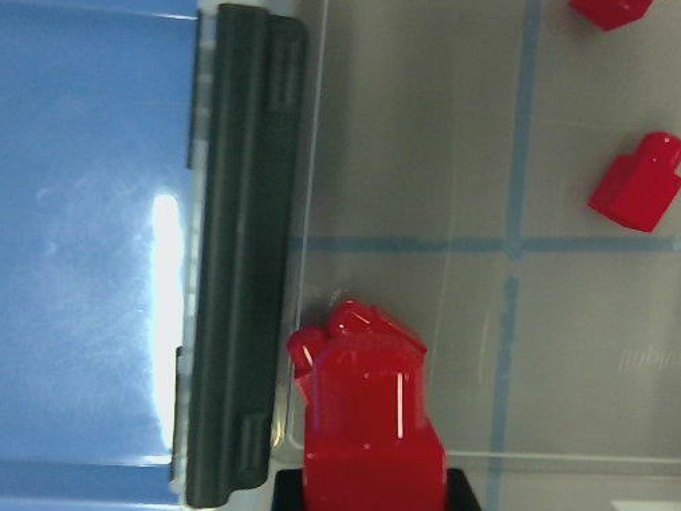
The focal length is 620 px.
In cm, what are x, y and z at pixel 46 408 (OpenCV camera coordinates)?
(-19.0, 9.9, 39.3)

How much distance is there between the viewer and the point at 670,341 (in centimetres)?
43.1

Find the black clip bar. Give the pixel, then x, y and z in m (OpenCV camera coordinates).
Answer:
[240,322], at (-0.036, 0.024, 0.221)

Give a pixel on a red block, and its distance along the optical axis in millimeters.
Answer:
(370,456), 133 millimeters

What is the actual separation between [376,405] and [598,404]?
1.149ft

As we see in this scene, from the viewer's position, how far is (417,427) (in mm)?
140

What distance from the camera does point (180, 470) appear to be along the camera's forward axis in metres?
0.23

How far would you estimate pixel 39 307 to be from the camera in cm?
38.1

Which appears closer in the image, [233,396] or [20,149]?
[233,396]

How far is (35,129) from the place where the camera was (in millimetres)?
363

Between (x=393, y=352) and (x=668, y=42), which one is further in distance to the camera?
(x=668, y=42)

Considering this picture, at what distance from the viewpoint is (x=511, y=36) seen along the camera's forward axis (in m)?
0.39

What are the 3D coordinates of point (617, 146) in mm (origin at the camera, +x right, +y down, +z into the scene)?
(176, -69, 404)

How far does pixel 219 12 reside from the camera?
202 mm

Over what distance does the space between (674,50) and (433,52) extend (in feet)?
0.50

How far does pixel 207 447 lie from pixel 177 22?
0.25 m

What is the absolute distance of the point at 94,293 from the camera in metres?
0.38

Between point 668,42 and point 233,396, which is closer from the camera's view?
point 233,396

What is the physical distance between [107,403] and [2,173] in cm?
15.6
